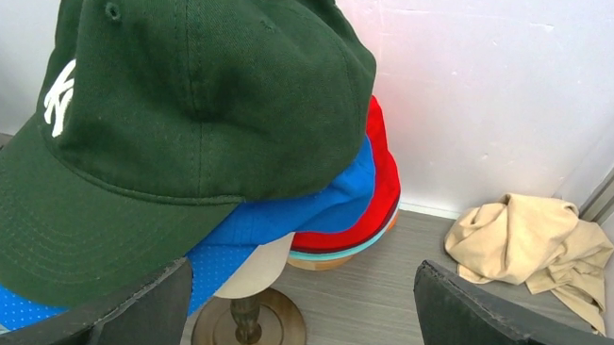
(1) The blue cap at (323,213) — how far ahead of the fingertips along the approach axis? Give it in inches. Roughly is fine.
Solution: 3 in ahead.
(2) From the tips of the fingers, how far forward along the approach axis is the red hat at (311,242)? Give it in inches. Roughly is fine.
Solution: About 9 in along the axis.
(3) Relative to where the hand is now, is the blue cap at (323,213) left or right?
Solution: Right, that's it.
